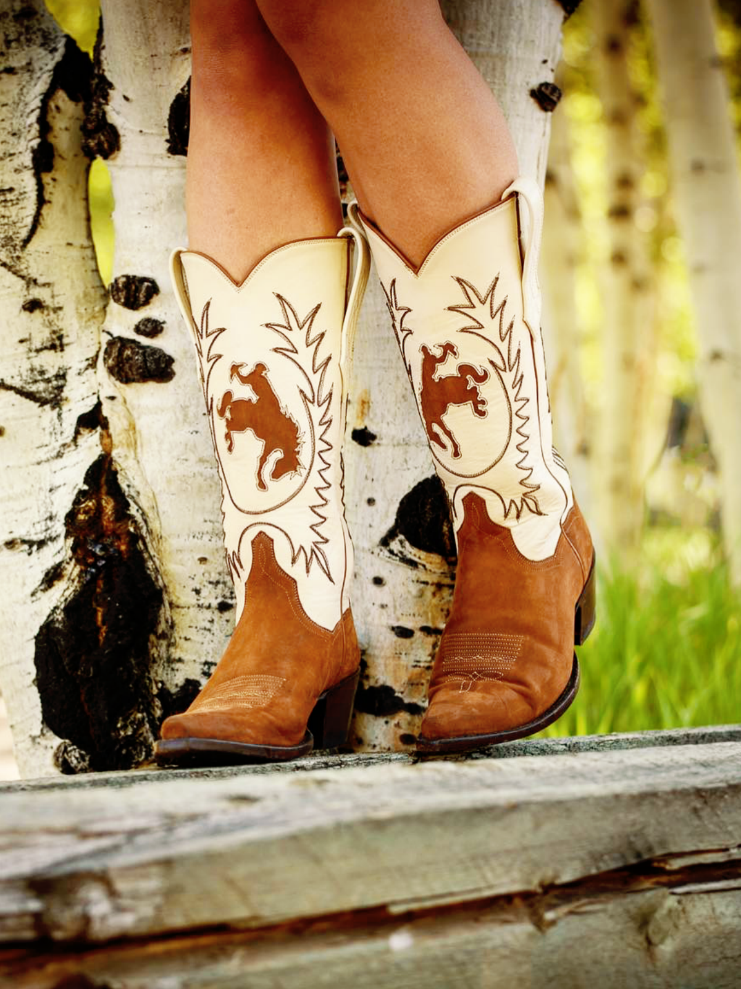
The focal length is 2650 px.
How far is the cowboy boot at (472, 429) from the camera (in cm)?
173.6
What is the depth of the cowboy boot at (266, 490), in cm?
174.5
